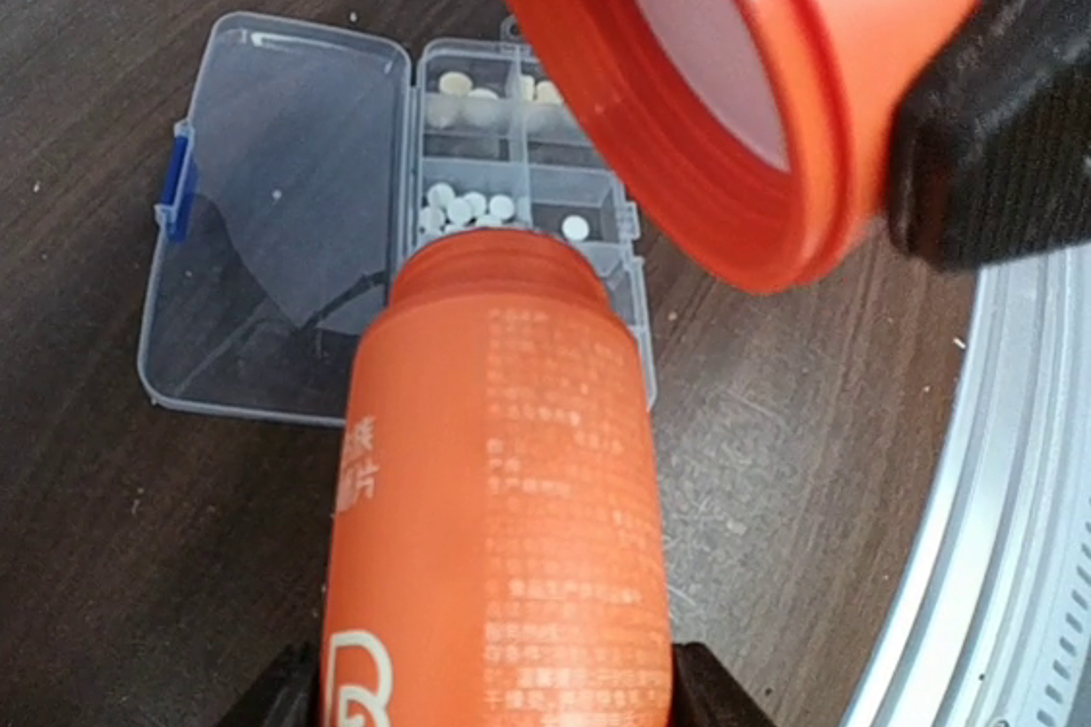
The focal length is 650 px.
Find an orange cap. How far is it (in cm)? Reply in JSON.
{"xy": [778, 80], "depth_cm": 3.2}
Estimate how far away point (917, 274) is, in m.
0.226
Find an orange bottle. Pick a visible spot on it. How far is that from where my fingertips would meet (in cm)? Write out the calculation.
Where the fingertips would meet: at (495, 681), depth ≈ 9.3 cm
Orange bottle: at (495, 652), depth ≈ 7.0 cm
Ahead = object depth - fingertip depth = 7.0 - 9.3 = -2.3 cm
Right of the fingertips ≈ 0.0 cm
Down from the fingertips ≈ -1.7 cm
Distance = sqrt(ahead^2 + right^2 + down^2) = sqrt((-2.3)^2 + 0.0^2 + (-1.7)^2) = 2.9 cm
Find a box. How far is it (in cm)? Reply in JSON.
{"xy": [312, 144], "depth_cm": 19.9}
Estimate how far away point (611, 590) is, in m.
0.078
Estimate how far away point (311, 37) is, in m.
0.213
